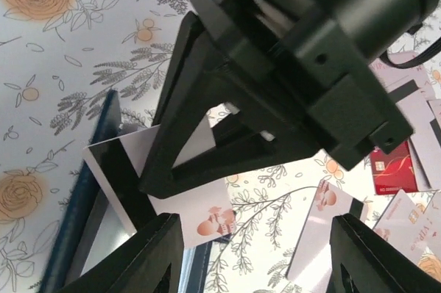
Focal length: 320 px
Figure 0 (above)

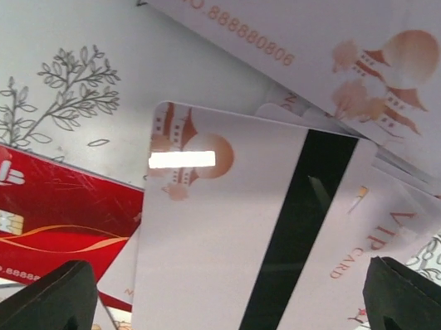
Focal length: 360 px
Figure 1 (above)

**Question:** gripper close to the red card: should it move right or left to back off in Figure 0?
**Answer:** left

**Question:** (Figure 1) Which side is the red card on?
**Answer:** left

